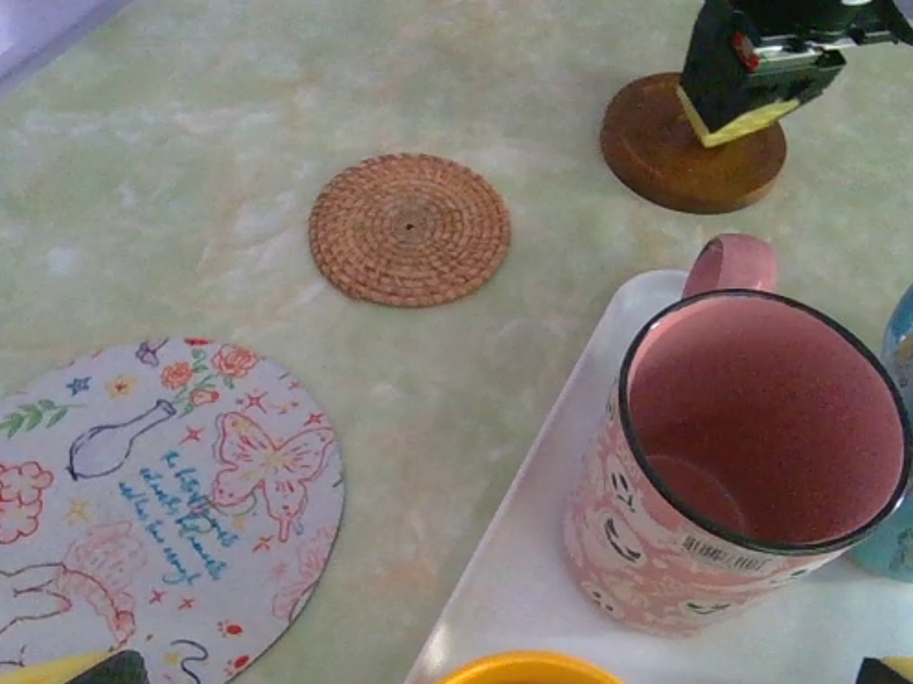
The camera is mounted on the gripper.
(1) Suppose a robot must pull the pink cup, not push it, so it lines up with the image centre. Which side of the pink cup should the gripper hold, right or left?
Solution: Left.
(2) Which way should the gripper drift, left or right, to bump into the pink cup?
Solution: Right.
